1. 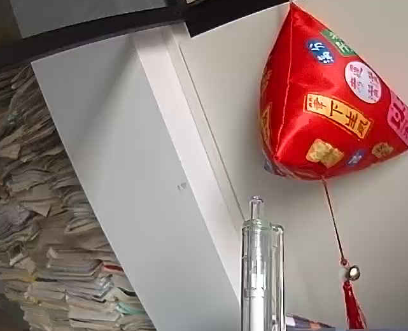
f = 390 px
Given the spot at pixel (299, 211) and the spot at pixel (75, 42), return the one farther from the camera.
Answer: spot at pixel (299, 211)
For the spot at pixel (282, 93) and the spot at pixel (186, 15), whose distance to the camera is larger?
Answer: spot at pixel (186, 15)
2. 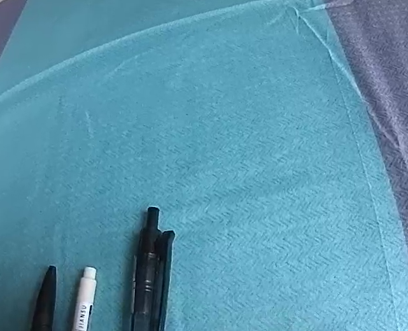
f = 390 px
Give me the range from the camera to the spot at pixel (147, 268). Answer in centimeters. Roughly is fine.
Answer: 15
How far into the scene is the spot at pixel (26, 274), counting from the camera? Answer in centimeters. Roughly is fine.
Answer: 18
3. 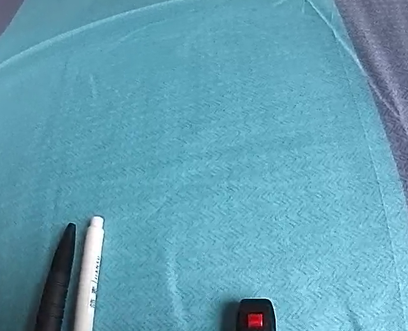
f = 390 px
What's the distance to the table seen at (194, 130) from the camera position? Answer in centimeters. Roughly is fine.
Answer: 18
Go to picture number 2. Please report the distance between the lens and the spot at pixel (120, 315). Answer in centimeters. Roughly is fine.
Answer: 15
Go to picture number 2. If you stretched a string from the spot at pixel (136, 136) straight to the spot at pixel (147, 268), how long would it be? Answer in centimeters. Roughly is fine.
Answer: 7
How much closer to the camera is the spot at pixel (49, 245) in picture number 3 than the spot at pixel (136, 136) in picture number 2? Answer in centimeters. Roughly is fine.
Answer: 4
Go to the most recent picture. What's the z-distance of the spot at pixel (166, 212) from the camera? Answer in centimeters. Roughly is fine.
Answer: 16
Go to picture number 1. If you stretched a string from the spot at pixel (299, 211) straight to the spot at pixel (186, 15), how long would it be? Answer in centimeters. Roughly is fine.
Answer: 32
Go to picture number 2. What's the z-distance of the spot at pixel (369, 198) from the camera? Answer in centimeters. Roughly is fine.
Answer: 15
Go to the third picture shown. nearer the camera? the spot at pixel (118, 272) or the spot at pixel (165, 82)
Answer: spot at pixel (118, 272)
